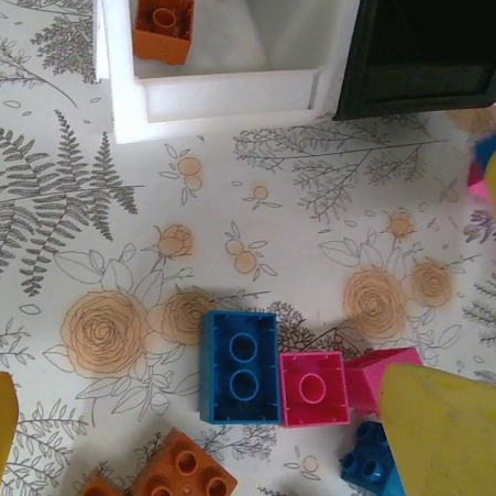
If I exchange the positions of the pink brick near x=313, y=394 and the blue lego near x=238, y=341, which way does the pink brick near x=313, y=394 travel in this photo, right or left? left
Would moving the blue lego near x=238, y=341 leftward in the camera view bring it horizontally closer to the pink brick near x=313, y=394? no
